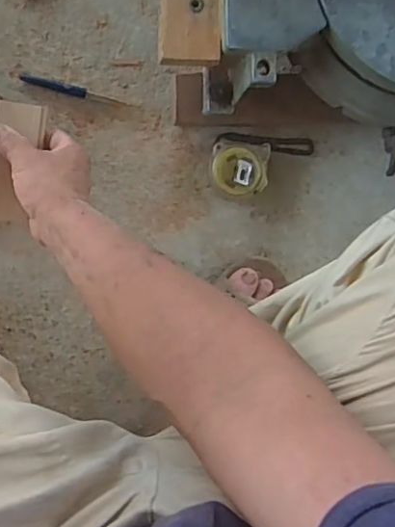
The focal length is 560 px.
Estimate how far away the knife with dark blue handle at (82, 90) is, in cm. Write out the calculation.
Endpoints: (18, 76), (135, 106)
Actual span ≈ 13.4 cm
Apparent span = √((135 − 18)² + (106 − 76)²) = 121 px
Depth = focal length × actual span ÷ apparent span = 560 × 13.4 ÷ 121 = 62.0 cm
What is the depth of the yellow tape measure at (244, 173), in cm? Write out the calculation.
Endpoints: (210, 170), (267, 170)
Actual span ≈ 6.5 cm
Apparent span = 267 − 210 = 57 px
Depth = focal length × actual span ÷ apparent span = 560 × 6.5 ÷ 57 = 63.9 cm
